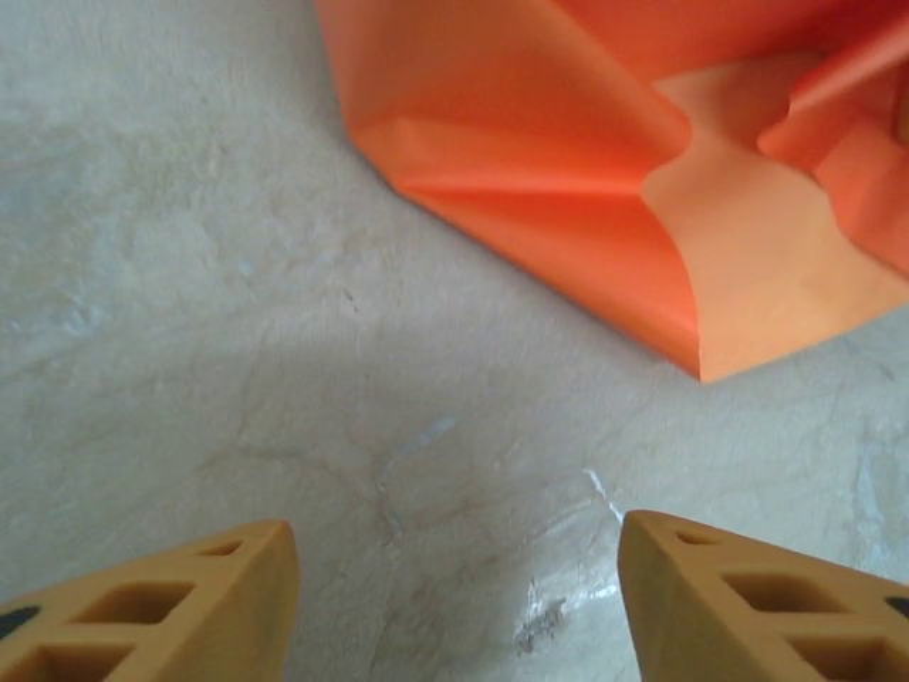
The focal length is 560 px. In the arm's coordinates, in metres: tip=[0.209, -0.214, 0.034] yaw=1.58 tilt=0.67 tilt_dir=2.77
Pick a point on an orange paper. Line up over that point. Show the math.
Orange paper: at (565, 127)
Going straight down, the gripper lands at: (425, 520)
Offset right in the picture ≈ 0.020 m
Offset up in the picture ≈ 0.076 m
Picture right, in the arm's axes = (cos(yaw), sin(yaw)) = (cos(1.58), sin(1.58)) = (-0.009, 1.000)
Picture up, in the arm's axes = (-sin(yaw), cos(yaw)) = (-1.000, -0.009)
Move = offset right · picture right + offset up · picture up = 0.020 · (-0.009, 1.000) + 0.076 · (-1.000, -0.009) = (-0.076, 0.019) m
Goal = tip + move = (0.209, -0.214) + (-0.076, 0.019) = (0.133, -0.195) m
Length of the move = √((-0.076)² + 0.019²) = 0.078 m
Lined up before the move (within 0.02 m)? 0.078 ≥ 0.02, so no
